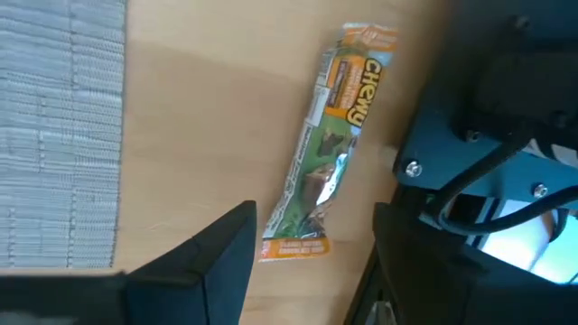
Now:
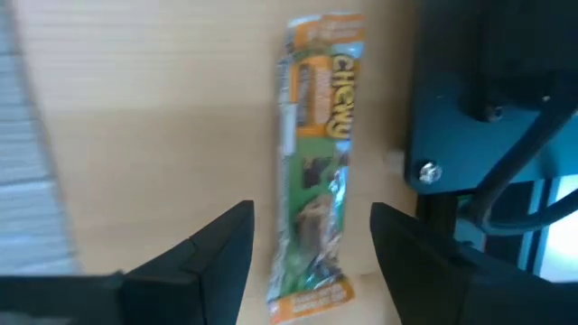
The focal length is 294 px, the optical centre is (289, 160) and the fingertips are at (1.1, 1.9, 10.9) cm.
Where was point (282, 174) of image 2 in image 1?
[304, 140]
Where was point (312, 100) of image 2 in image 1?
[343, 89]
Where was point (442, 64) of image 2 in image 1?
[446, 88]
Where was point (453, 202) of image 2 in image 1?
[422, 197]
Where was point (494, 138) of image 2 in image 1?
[464, 155]
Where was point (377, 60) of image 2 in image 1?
[398, 71]
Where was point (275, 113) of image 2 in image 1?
[309, 91]
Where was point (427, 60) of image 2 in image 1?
[436, 81]
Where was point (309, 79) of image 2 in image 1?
[345, 72]
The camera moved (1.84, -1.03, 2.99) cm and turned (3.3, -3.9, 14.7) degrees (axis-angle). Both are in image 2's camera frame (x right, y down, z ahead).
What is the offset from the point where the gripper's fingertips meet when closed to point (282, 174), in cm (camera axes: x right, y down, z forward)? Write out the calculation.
Match in image 1: (304, 140)
Lens distortion: small
Corrected for the turn = (304, 140) rotated by (-3.3, 3.9, -14.7) degrees = (320, 151)
Shift in x = 320 − 282 = 38 px
Pixels from centre = 320 − 289 = 31 px
Depth = (focal length × move right − pixels from centre × move ahead) ÷ shift = (294 × 1.84 − 31 × 2.99) ÷ 38 = (540.96 − 92.69) ÷ 38 = 448.27 ÷ 38 = 11.8 cm
Right of the camera = (x − centre x) × depth ÷ focal length = (282 − 289) × 11.8 ÷ 294 = -0.3 cm
Down from the camera = (y − centre y) × depth ÷ focal length = (174 − 160) × 11.8 ÷ 294 = 0.6 cm
Offset = (right, down, depth) − fingertips = (-0.3, 0.6, 11.8) − (1.1, 1.9, 10.9) = (-1.4, -1.3, 0.9) cm
Is that point where the fingertips would close? maybe
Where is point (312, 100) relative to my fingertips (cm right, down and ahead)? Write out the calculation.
Match in image 1: (343, 89)
Lens distortion: small
Corrected for the turn = (343, 89) rotated by (-3.3, 3.9, -14.7) degrees = (345, 92)
Shift in x = 345 − 312 = 33 px
Pixels from centre = 345 − 289 = 56 px
Depth = (focal length × move right − pixels from centre × move ahead) ÷ shift = (294 × 1.84 − 56 × 2.99) ÷ 33 = (540.96 − 167.44) ÷ 33 = 373.52 ÷ 33 = 11.3 cm
Right of the camera = (x − centre x) × depth ÷ focal length = (312 − 289) × 11.3 ÷ 294 = 0.9 cm
Down from the camera = (y − centre y) × depth ÷ focal length = (100 − 160) × 11.3 ÷ 294 = -2.3 cm
Offset = (right, down, depth) − fingertips = (0.9, -2.3, 11.3) − (1.1, 1.9, 10.9) = (-0.2, -4.2, 0.4) cm
Is that point where the fingertips would close? no
